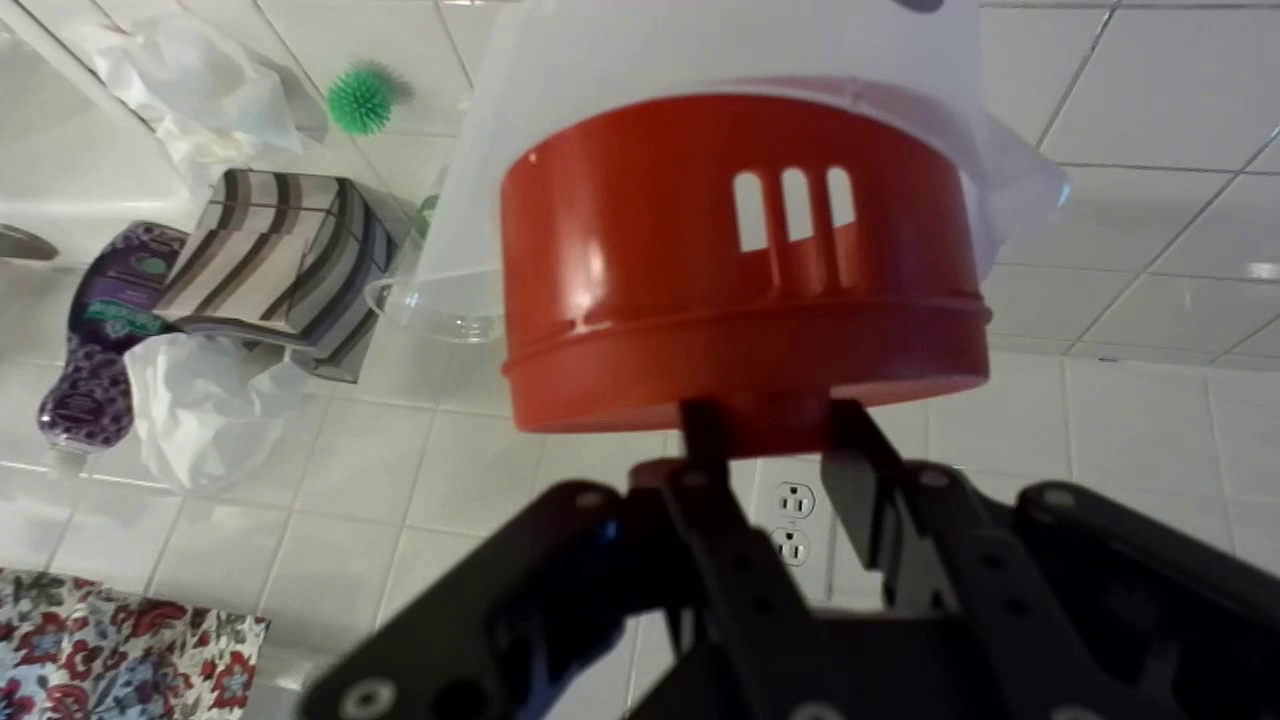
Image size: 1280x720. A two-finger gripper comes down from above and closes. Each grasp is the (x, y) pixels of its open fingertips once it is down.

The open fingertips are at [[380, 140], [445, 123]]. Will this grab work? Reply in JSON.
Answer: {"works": false, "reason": "misses"}

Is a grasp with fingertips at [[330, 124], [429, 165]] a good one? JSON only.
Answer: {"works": false, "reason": "misses"}

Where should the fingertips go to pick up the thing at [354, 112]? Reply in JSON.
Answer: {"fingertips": [[309, 64], [419, 116]]}

